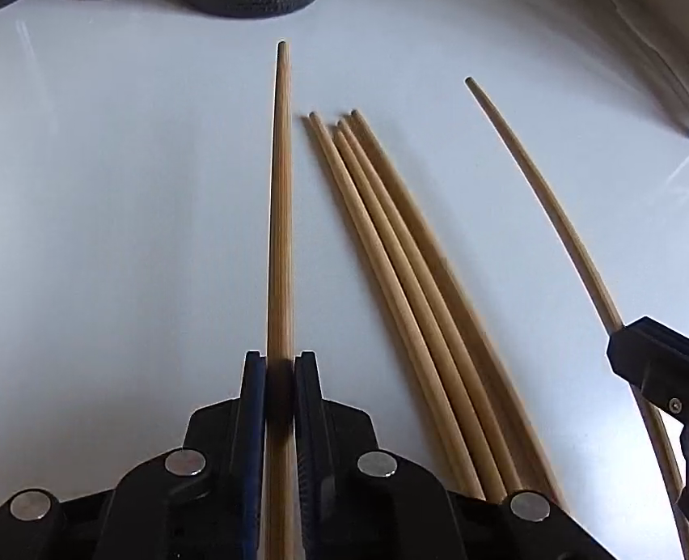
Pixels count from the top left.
The estimated depth of pixel 419,460 from the camera is 0.168 meters.
Pixel 446,385 has a depth from the camera of 0.181 meters.
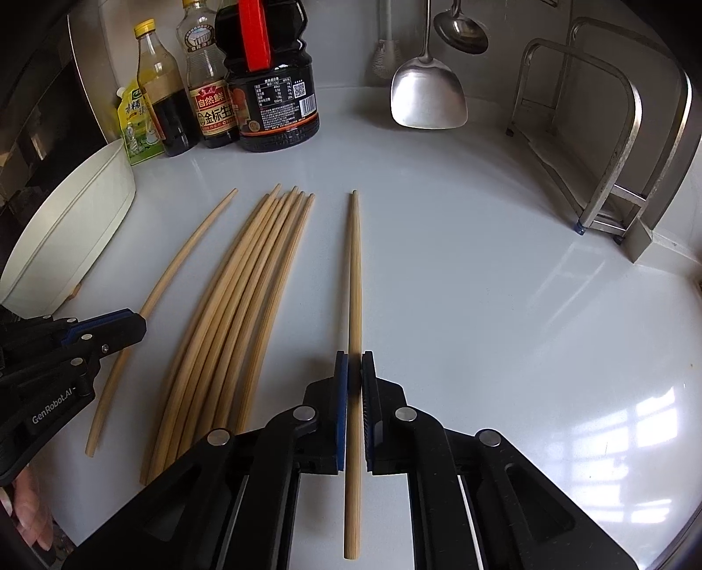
The estimated depth of pixel 167,147 from the camera is 0.297 meters.
Pixel 367,388 has a depth from the camera of 0.093 meters.
